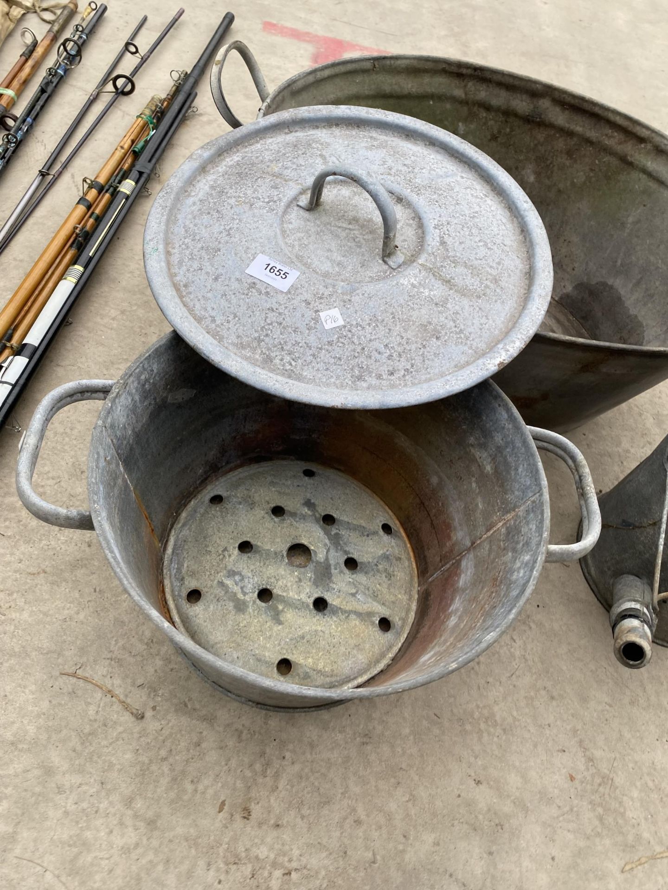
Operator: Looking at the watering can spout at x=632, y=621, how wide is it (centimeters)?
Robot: Approx. 4.8 cm.
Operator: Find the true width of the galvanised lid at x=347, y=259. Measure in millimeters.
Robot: Approx. 345 mm.
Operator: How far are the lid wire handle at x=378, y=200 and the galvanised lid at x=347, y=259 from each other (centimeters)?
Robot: Approx. 6.5 cm.
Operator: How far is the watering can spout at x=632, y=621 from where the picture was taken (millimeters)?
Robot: Approx. 659 mm.
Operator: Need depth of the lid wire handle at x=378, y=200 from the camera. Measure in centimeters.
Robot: Approx. 48.7 cm.
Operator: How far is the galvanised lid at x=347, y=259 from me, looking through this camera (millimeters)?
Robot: Approx. 541 mm.
